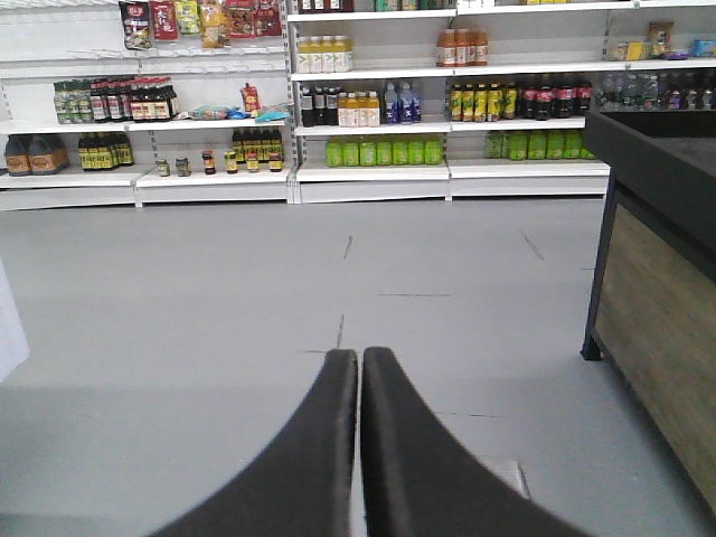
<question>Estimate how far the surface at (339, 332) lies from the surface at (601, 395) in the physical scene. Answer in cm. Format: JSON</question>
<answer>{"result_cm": 83.5}</answer>
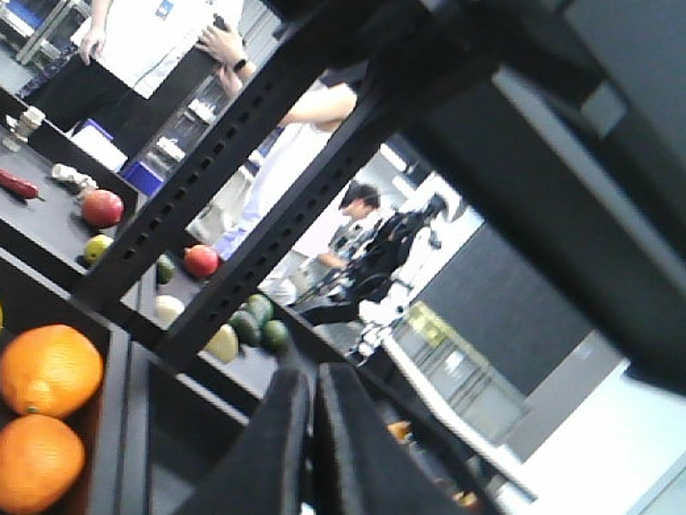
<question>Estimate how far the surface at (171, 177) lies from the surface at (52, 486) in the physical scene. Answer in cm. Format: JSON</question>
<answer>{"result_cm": 38.2}</answer>
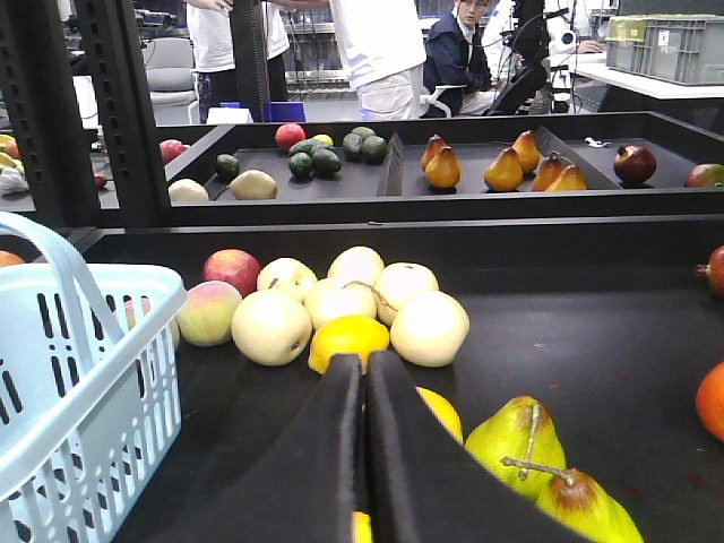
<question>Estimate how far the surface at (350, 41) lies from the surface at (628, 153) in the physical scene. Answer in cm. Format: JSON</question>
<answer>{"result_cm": 99.5}</answer>
